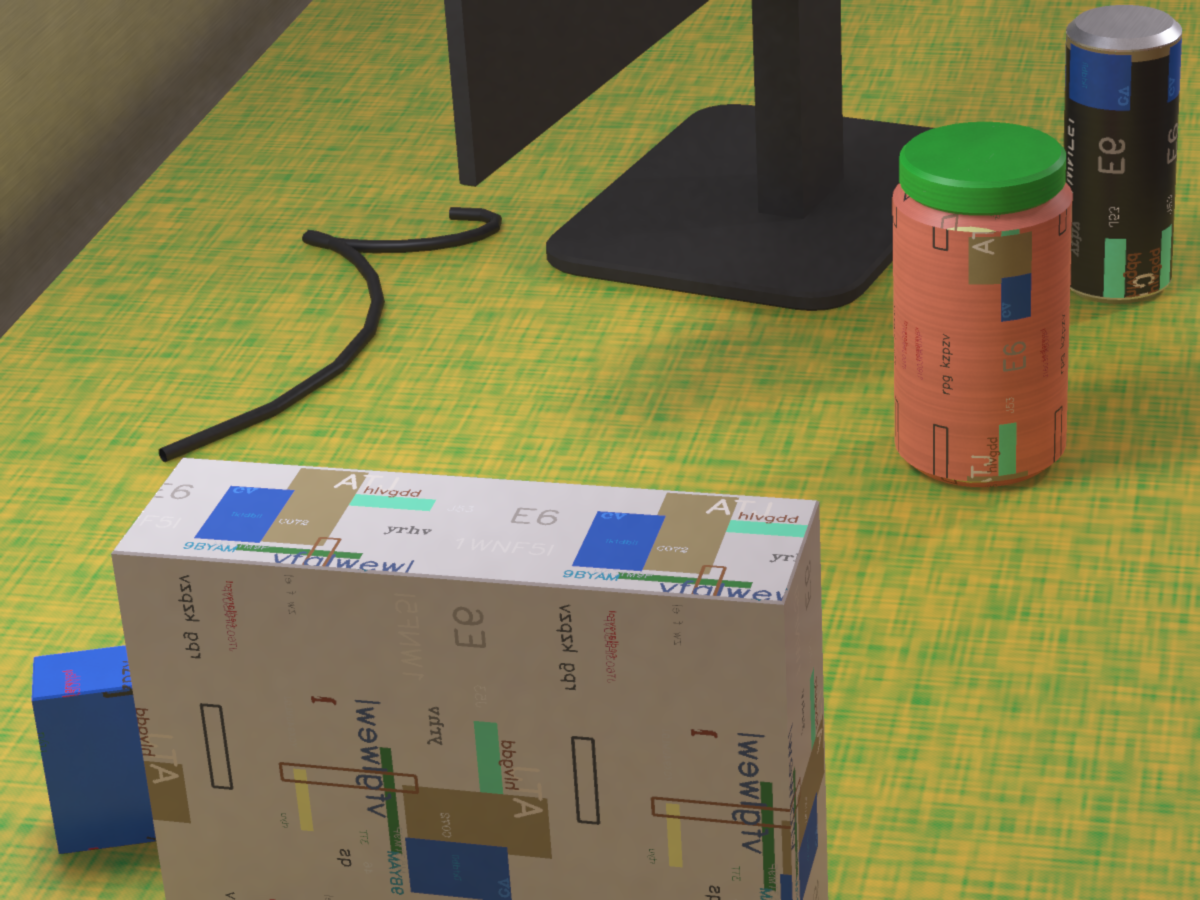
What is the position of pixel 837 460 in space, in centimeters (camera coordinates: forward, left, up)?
(125.3, -10.4, -0.5)

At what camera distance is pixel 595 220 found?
1.471m

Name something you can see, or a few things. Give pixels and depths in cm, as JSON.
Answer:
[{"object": "can", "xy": [1122, 150], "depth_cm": 133.3}, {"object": "monitor", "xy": [704, 168], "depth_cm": 152.3}]

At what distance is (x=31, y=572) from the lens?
120.6 cm

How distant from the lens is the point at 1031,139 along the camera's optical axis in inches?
46.95

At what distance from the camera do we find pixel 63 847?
1025 millimetres

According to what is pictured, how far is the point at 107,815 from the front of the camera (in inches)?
40.22

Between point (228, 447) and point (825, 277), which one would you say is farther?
point (825, 277)

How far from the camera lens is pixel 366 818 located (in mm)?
921

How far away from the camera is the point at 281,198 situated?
154.5 cm

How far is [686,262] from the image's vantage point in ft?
4.657

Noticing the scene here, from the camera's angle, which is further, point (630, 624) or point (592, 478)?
point (592, 478)

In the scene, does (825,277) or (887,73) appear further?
(887,73)

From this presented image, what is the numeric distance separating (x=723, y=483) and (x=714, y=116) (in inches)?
15.77

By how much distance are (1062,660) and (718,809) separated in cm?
25.9

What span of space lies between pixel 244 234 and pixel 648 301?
236 millimetres

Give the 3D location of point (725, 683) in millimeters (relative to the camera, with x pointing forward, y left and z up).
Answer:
(864, -38, -70)

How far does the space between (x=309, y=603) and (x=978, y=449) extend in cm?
41.1
